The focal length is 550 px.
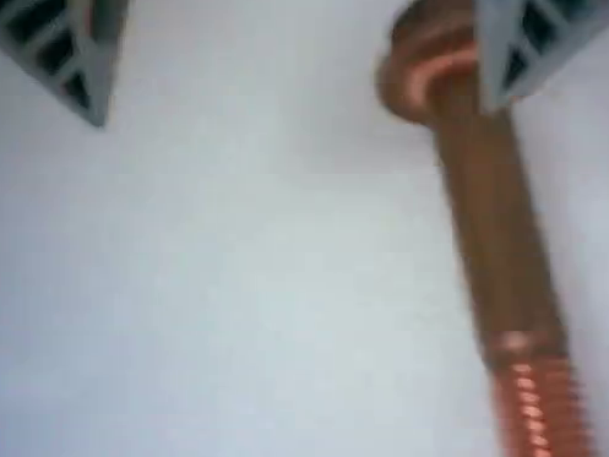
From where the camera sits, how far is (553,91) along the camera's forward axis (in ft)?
0.54

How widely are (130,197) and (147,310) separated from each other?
0.04 m

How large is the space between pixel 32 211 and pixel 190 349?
0.07m

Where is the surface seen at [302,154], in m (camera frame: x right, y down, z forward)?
(-0.001, -0.023, 0.169)

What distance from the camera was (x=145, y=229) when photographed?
17.6cm

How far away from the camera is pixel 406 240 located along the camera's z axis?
18.5cm

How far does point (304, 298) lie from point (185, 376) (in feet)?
0.18

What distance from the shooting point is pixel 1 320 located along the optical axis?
0.19 meters

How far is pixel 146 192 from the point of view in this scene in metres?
0.17

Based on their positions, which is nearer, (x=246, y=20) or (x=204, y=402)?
(x=246, y=20)

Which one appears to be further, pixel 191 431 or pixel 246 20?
pixel 191 431

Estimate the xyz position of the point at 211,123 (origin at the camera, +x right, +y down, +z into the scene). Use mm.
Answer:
(-28, -31, 162)

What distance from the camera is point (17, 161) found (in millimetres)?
163

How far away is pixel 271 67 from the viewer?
0.513ft

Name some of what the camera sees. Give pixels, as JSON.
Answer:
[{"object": "loose copper bolt", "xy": [490, 238]}]

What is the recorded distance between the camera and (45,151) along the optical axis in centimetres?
16.2

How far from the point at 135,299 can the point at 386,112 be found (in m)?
0.10
